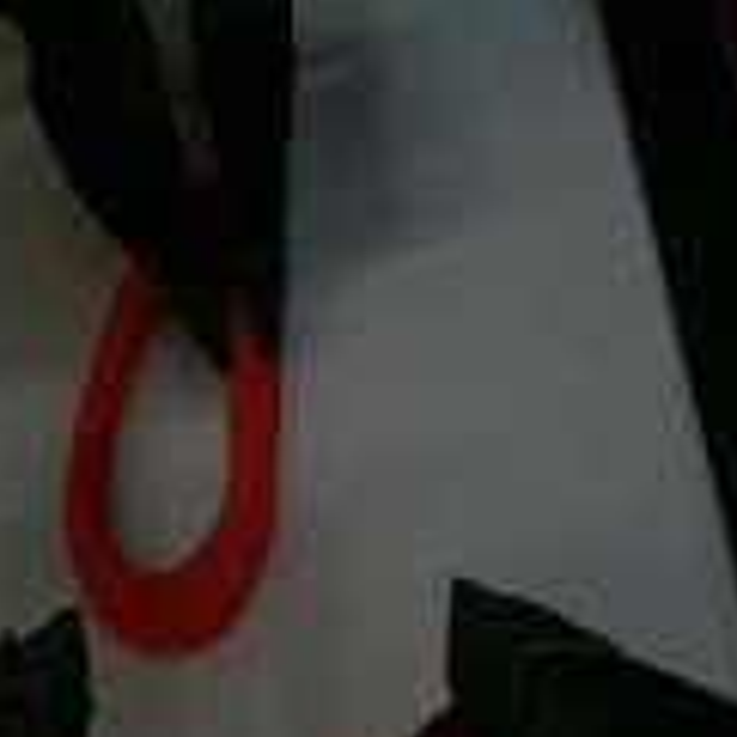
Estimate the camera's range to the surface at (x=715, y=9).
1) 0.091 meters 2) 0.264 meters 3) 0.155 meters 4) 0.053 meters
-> 2
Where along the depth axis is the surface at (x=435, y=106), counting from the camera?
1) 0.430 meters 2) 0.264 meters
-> 2
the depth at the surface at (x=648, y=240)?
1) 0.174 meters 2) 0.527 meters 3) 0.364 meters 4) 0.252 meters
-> 4
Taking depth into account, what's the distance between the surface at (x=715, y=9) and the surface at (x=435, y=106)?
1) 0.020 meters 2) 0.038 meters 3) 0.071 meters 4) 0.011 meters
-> 3
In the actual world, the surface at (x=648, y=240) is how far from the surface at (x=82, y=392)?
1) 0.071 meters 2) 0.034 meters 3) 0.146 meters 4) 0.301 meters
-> 3
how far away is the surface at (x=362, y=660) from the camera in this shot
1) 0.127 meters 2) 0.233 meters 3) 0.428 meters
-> 2
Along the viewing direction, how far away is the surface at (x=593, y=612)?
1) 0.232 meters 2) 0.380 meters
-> 1
